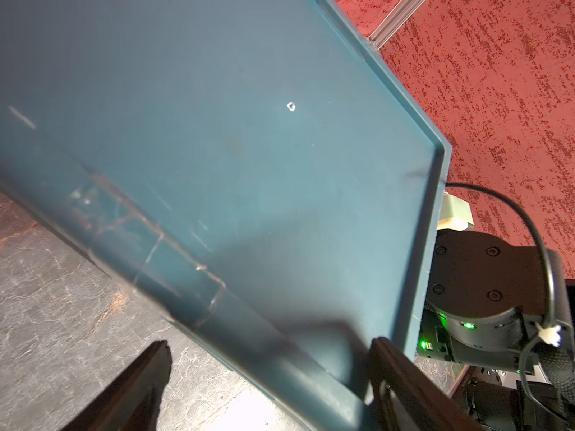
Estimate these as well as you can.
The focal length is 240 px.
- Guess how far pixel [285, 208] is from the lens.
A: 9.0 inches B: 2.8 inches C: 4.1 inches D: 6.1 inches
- C
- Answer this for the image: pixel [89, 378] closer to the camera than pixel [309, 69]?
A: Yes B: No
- B
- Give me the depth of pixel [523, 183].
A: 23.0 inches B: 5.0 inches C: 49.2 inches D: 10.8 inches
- A
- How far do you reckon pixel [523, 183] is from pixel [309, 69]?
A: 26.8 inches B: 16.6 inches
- A
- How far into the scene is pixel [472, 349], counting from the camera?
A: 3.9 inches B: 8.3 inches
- B
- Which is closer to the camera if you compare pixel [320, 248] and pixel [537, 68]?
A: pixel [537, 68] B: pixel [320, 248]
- B
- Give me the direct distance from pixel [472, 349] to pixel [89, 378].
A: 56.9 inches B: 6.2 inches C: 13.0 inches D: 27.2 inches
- C
